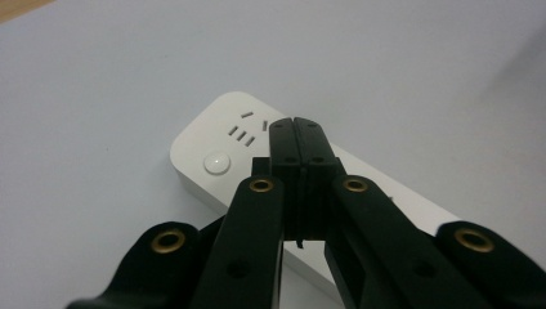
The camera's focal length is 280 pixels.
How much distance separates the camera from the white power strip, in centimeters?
16.8 cm
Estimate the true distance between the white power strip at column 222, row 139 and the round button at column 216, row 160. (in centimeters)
1.5 cm
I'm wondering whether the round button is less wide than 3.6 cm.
Yep
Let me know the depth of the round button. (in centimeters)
16.0 cm
